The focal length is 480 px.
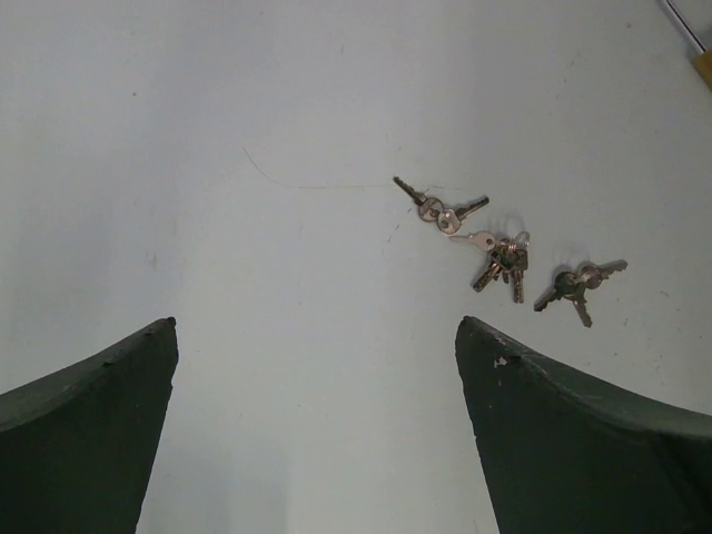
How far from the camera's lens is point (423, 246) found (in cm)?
35.7

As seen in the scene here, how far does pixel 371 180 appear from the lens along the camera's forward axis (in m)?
0.359

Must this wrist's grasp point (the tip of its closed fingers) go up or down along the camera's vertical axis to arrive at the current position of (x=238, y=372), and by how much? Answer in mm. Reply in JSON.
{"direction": "down", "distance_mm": 55}

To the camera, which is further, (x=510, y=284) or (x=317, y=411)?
(x=510, y=284)

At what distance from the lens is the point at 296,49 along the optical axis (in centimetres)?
36.4

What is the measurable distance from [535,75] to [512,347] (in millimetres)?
331

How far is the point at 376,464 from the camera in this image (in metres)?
0.337

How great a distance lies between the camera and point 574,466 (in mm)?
83

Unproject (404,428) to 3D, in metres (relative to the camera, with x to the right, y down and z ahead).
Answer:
(0.034, 0.115, 0.342)

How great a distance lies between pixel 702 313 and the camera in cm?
37.3

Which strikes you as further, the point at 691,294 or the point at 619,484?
the point at 691,294

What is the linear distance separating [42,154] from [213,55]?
0.147m

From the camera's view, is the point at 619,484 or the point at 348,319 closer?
the point at 619,484

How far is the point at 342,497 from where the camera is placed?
332 millimetres

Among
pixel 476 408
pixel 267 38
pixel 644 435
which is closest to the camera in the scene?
pixel 644 435

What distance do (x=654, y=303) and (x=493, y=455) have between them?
31.3 centimetres

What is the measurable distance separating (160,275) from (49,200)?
0.100 meters

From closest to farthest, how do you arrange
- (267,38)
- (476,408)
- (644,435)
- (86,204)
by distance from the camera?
1. (644,435)
2. (476,408)
3. (86,204)
4. (267,38)

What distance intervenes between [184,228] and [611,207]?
32.0cm

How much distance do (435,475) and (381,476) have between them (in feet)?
0.126

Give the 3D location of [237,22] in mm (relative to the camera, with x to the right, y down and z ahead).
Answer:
(-92, -188, 362)

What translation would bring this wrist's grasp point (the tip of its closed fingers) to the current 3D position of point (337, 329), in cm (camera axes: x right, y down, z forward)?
(-0.1, 2.6, 19.6)

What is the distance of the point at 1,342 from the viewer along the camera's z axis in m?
0.319

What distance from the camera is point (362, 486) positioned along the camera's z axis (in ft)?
1.098

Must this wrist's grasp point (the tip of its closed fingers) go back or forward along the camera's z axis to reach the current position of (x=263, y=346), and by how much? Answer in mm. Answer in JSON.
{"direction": "forward", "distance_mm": 189}

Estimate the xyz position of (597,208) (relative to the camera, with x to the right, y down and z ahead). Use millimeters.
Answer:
(182, -44, 374)

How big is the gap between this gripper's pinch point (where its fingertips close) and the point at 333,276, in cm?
20.0
